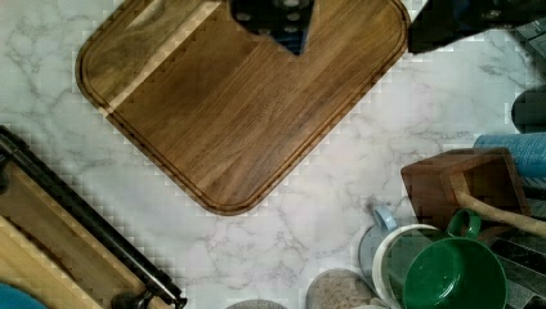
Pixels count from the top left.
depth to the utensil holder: 51.9cm.
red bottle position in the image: Red bottle not found.
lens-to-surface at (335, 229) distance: 55.4cm.
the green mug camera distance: 47.5cm.
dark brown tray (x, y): (238, 108)
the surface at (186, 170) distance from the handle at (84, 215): 13.3cm.
